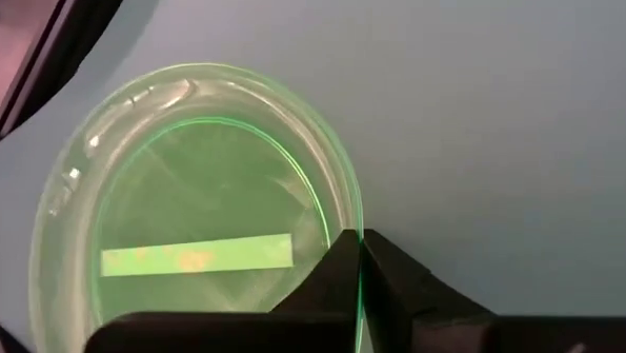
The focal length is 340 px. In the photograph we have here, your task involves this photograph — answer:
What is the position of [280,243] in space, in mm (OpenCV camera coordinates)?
(-12, 25, 128)

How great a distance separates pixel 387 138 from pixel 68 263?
0.170 m

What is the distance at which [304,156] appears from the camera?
127mm

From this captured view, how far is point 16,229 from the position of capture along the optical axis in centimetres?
20.4

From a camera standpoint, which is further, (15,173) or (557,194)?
(15,173)

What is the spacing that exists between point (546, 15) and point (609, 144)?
4.3 centimetres

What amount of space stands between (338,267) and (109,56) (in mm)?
186

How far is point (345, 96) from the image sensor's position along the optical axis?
128mm

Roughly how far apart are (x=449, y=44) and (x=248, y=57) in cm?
8.3

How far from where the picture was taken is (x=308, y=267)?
12.2 centimetres

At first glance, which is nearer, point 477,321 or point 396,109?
point 477,321

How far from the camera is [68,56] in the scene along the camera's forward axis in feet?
0.658

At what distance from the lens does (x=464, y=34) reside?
11.1 centimetres

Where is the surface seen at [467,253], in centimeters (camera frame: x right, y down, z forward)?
(4.8, 2.4, 10.4)

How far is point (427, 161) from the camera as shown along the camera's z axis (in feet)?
0.368

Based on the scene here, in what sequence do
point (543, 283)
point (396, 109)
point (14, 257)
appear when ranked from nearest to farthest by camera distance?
point (543, 283)
point (396, 109)
point (14, 257)

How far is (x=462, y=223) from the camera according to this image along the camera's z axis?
0.105m

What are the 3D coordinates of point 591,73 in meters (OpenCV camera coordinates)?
(0.080, -0.030, 0.095)

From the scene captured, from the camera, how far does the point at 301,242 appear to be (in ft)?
0.407

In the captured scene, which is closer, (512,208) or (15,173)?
(512,208)

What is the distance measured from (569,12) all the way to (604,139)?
0.039 m

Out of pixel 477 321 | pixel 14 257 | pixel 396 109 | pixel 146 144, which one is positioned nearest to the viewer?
pixel 477 321

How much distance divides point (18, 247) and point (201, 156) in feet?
0.471
